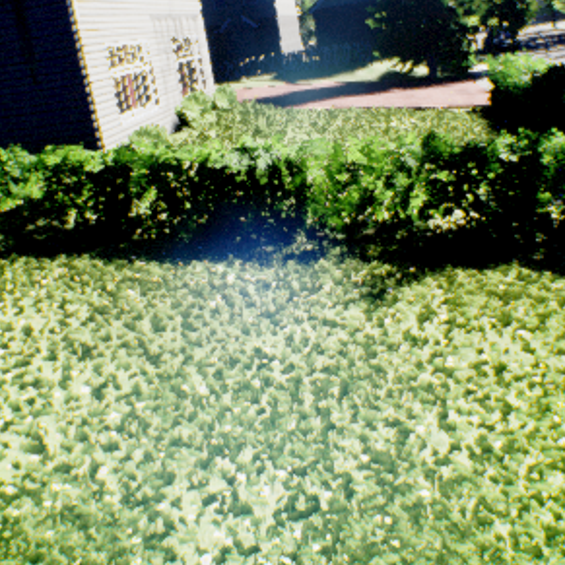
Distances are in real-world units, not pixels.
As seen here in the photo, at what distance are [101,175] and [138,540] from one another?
22.6 ft

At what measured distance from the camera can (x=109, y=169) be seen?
10.2 m

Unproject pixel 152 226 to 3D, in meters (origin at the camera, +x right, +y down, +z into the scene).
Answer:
(-2.22, -1.01, 10.57)

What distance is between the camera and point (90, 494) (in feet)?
16.5

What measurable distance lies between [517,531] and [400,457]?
1.00m

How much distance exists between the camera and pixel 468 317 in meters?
7.41

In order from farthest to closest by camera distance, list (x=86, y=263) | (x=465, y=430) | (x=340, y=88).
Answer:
1. (x=340, y=88)
2. (x=86, y=263)
3. (x=465, y=430)

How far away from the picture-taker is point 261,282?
8441 millimetres

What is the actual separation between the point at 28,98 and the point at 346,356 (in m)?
11.0

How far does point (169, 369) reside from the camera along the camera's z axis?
21.4 feet

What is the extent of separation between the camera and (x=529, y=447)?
17.9 ft

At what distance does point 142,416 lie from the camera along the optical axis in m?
5.89

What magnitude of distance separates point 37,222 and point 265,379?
6.71 meters

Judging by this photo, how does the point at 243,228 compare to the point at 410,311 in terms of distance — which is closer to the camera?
the point at 410,311

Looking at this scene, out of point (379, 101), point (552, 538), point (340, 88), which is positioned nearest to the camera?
point (552, 538)

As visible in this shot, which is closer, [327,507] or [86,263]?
[327,507]

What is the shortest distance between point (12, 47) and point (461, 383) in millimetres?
12456

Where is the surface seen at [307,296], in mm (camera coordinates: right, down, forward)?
(322, 123, 8060)

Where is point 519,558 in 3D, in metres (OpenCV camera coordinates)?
(1.52, 1.72, 4.38)

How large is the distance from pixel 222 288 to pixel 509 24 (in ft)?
102

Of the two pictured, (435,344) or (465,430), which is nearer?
(465,430)

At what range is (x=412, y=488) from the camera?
4.99 metres

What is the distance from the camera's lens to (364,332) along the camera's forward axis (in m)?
7.20
